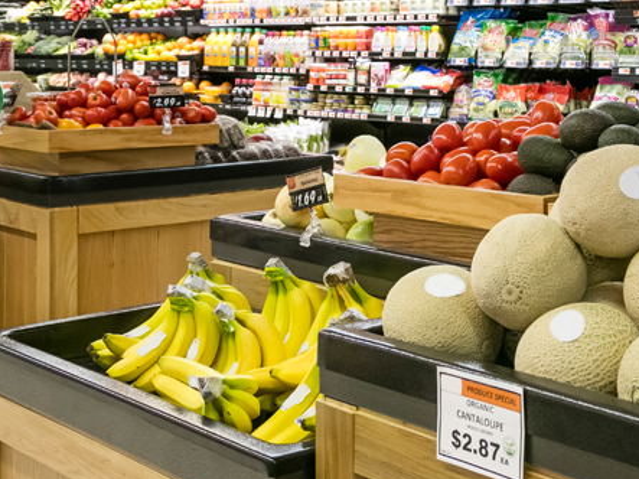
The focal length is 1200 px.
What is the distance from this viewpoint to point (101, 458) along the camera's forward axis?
183 cm

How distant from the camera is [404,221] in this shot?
2.38 m

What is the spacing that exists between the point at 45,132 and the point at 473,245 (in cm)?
182

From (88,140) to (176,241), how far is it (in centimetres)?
47

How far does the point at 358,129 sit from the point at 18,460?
6173mm

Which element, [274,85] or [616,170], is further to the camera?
[274,85]

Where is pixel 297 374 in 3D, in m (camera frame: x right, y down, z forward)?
(-0.03, 0.22, 1.98)

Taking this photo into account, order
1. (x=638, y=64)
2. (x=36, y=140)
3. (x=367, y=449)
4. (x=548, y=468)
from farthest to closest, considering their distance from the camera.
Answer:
1. (x=638, y=64)
2. (x=36, y=140)
3. (x=367, y=449)
4. (x=548, y=468)

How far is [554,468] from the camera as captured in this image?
128cm

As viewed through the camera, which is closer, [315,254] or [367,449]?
[367,449]

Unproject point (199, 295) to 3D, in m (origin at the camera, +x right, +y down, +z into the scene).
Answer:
(-0.22, 0.10, 2.23)

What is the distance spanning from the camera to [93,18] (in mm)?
9697

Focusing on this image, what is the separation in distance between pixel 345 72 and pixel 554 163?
5389 millimetres

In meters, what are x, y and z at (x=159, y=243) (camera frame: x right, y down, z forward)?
(-0.51, 0.01, 3.90)

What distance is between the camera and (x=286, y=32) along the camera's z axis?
797 cm

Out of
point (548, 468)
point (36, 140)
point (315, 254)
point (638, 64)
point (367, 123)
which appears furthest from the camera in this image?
point (367, 123)

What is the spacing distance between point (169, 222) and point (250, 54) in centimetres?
442

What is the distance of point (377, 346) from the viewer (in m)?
1.50

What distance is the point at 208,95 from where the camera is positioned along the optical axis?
8.49m

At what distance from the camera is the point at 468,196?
7.16ft

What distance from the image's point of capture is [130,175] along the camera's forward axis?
375 cm

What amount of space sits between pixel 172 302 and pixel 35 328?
9.7 inches

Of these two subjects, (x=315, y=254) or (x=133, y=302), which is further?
(x=133, y=302)
